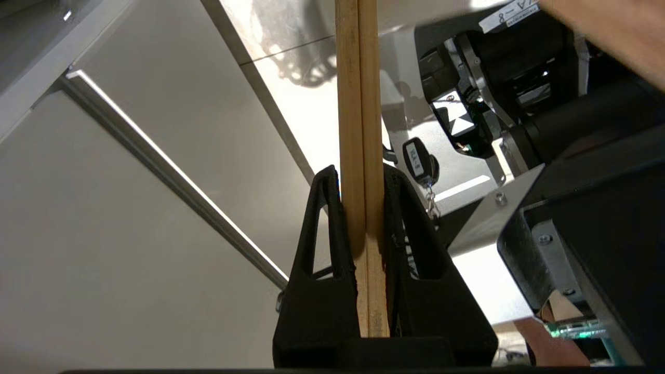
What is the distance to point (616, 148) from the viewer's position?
0.27 meters

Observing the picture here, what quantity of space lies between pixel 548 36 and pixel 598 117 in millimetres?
226

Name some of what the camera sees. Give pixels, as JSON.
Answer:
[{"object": "chopsticks", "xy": [359, 103]}]

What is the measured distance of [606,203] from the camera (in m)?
0.24

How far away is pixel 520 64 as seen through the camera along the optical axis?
51.2 centimetres

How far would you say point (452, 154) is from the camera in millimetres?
650

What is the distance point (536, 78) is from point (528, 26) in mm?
81

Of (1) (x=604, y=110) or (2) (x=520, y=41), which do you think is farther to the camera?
(2) (x=520, y=41)

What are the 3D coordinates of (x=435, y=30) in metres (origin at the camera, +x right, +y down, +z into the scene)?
(0.158, -0.242, 0.498)

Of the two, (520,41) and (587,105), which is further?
(520,41)

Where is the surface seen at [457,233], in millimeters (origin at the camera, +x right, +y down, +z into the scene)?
(121, 39, 319)

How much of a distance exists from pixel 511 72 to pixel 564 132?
0.22m

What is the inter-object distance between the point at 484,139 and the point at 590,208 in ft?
1.28

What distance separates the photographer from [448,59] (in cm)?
52.3

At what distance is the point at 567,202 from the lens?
26.3cm

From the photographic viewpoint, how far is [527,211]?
0.929 feet

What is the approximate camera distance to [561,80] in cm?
51.4
